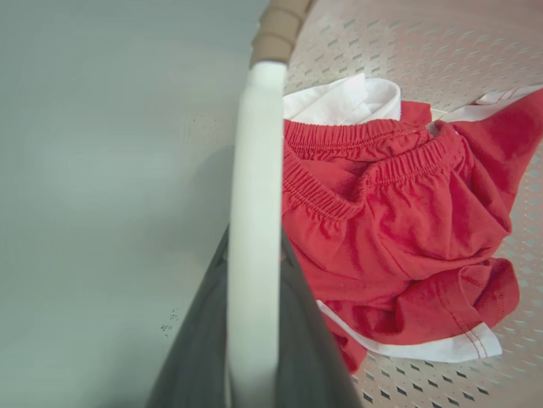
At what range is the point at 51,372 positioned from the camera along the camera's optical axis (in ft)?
0.976

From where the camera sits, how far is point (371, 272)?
20.7 centimetres

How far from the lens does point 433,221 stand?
213 millimetres

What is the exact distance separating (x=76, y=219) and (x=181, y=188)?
0.393 feet

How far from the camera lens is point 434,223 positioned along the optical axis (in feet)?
0.697

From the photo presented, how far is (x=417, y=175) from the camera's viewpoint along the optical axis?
212mm

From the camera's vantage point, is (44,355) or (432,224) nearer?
(432,224)

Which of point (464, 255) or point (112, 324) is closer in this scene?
point (464, 255)

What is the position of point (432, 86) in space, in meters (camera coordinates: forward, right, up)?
(0.237, 0.132, 0.096)

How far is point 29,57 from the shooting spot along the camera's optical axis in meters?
0.256

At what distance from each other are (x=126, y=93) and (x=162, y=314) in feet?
0.868

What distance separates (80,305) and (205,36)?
0.344m

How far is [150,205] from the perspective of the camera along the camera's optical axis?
316mm

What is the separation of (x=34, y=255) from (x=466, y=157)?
43.4 centimetres

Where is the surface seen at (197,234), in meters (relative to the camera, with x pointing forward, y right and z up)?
(0.339, -0.092, -0.039)

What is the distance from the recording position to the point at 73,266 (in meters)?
0.294

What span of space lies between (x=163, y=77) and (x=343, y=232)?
10.10 inches

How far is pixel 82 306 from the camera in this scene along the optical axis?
302 mm

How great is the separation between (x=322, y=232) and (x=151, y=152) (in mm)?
220

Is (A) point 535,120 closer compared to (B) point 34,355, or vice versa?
(A) point 535,120

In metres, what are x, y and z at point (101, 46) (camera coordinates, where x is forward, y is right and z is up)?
(0.279, -0.177, 0.165)
